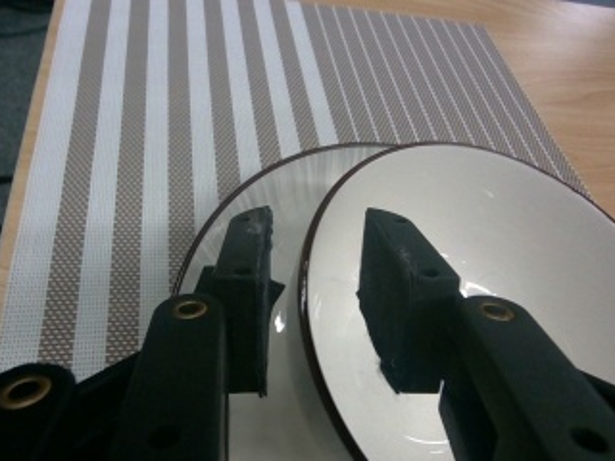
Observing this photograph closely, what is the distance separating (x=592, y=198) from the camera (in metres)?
0.260

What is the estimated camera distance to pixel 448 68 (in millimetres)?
297

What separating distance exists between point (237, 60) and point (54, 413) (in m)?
0.234

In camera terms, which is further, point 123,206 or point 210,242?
point 123,206

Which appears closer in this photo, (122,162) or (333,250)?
(333,250)

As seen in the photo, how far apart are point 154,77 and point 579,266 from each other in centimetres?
21.4

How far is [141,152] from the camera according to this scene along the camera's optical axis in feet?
0.642

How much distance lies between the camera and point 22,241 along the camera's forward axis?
159 millimetres

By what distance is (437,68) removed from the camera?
0.964 ft

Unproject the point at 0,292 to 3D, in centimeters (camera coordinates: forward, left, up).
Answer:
(14.7, 11.5, -2.3)

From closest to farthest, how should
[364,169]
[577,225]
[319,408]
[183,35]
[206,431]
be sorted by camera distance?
[206,431] < [319,408] < [364,169] < [577,225] < [183,35]

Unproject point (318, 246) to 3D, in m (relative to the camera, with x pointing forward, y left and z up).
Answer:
(0.099, -0.002, -0.004)

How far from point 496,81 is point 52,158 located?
28.6 centimetres

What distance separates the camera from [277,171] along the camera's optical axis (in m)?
0.170

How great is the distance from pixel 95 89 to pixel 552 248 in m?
0.218

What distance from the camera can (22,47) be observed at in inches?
40.54

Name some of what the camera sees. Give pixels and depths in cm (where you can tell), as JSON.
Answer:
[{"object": "plate", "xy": [295, 193], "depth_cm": 17.7}, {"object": "bowl", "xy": [506, 279]}]

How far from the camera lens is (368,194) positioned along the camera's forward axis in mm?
112
